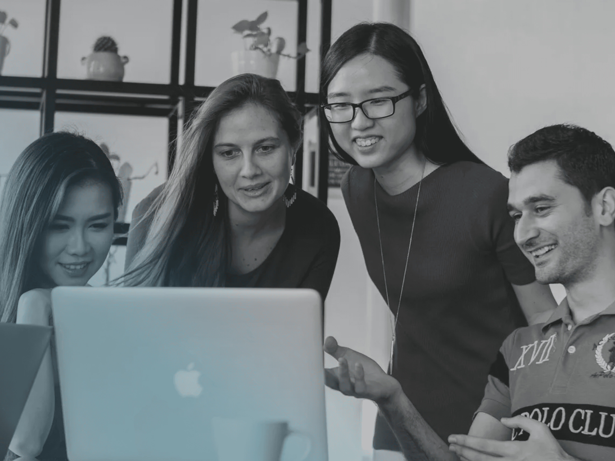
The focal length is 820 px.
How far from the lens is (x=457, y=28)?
3.44m

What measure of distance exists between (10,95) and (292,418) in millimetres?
2364

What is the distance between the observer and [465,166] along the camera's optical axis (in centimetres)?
194

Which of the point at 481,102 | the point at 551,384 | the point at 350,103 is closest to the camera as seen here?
the point at 551,384

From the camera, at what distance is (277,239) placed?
2.09m

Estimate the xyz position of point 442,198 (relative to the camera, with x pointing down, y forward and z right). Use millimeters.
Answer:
(-74, 1912, 315)

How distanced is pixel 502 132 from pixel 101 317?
8.64 ft

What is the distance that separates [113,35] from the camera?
329 cm

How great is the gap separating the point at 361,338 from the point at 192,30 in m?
1.40

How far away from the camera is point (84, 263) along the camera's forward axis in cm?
195

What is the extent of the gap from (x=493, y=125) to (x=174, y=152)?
134 centimetres

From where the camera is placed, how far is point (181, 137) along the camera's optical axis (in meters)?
2.95

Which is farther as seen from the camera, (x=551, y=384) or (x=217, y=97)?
(x=217, y=97)

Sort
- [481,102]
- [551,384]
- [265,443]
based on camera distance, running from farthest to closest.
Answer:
[481,102] > [551,384] > [265,443]

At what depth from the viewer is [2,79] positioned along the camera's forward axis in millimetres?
2924

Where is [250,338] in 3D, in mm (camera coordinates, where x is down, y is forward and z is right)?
(140, 1066, -74)

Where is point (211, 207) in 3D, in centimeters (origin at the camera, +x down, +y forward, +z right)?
(-6, 204, -24)

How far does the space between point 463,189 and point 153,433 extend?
3.44ft

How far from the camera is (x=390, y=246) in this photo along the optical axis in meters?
2.04

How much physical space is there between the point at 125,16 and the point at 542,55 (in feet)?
5.71

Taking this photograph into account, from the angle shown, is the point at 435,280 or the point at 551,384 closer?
the point at 551,384

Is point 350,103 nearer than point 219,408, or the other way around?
point 219,408

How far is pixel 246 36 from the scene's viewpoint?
10.1 feet
